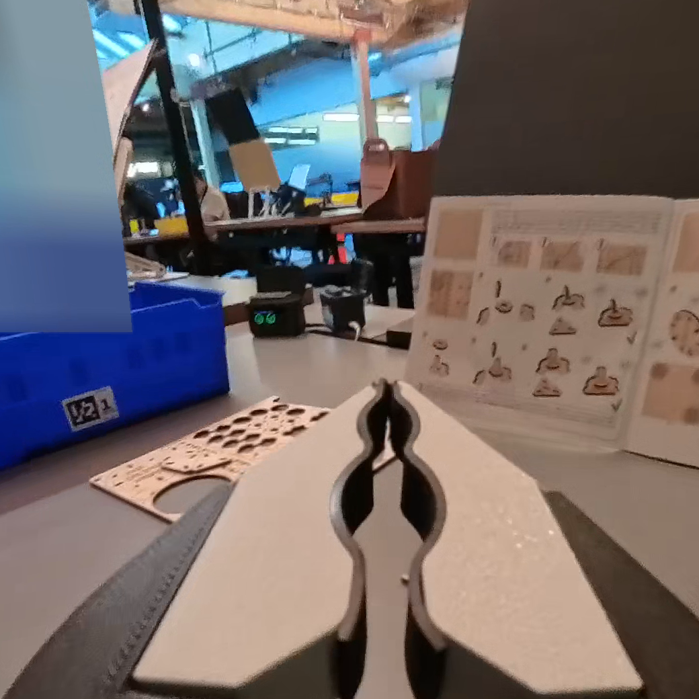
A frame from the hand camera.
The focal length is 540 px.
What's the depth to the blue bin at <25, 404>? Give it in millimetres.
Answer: Estimated at 453 millimetres.
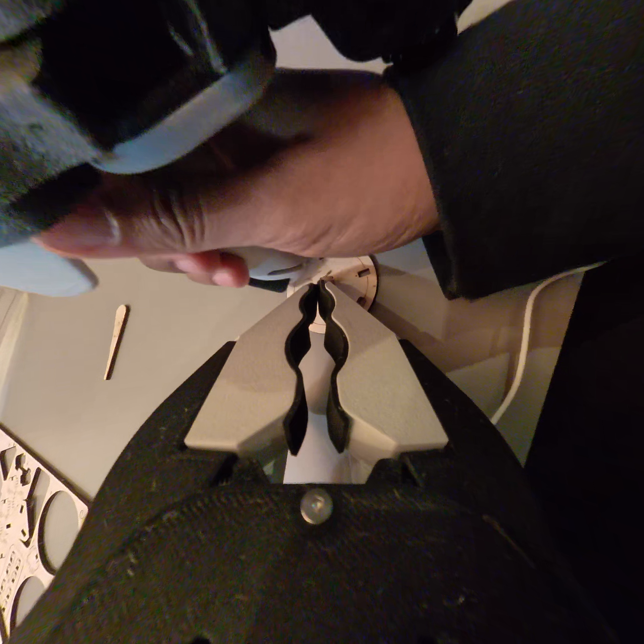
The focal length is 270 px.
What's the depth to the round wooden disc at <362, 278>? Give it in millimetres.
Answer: Estimated at 145 millimetres.
